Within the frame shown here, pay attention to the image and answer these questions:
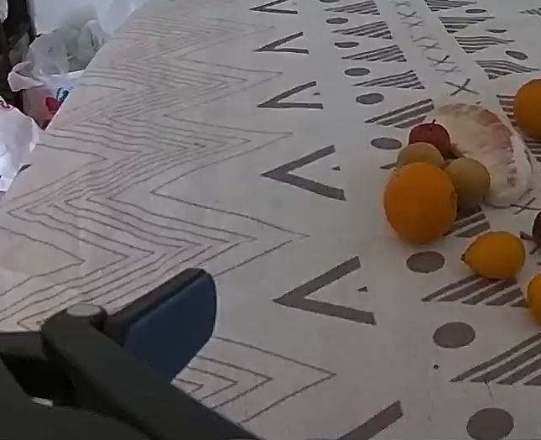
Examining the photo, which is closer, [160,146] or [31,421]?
[31,421]

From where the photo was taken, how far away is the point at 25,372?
3.76 inches

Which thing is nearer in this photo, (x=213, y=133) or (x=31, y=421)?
(x=31, y=421)

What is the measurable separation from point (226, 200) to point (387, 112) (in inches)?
4.83

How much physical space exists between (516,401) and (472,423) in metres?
0.021

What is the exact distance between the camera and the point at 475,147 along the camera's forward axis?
1.114ft

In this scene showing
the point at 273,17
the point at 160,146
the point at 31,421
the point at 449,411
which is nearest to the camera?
the point at 31,421

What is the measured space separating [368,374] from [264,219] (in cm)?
10.6

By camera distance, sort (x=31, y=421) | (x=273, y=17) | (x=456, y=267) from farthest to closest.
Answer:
(x=273, y=17) > (x=456, y=267) > (x=31, y=421)

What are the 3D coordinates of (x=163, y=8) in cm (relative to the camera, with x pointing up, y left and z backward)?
(19.0, 10.6, -55.3)

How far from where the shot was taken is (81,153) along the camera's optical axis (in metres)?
0.381

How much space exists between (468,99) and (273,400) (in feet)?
0.812

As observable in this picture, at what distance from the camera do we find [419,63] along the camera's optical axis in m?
0.433

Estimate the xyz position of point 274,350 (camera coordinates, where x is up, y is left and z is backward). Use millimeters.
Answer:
(-55, 0, -261)

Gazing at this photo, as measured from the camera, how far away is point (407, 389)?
24.0 cm

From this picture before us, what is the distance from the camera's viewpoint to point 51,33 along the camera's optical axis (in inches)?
66.27

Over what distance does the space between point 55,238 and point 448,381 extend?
21.0 cm

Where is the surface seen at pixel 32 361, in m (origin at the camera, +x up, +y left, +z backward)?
(-0.023, 0.039, -0.094)

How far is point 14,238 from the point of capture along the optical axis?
32.4 cm

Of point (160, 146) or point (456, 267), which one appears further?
point (160, 146)

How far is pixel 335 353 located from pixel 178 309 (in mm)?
145

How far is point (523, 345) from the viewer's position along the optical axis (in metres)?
0.250

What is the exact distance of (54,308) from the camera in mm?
288
